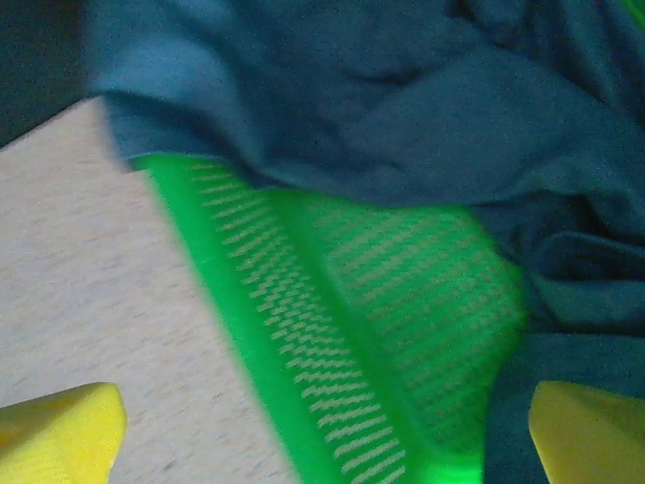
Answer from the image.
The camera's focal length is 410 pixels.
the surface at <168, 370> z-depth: 28.6cm
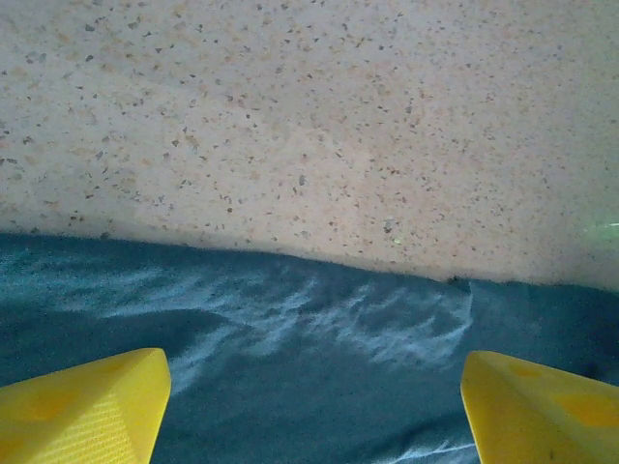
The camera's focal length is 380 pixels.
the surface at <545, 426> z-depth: 6.2cm
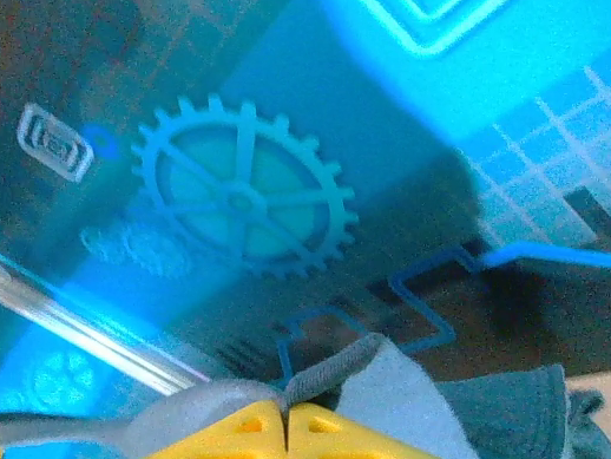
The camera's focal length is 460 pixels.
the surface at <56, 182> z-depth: 63.2cm
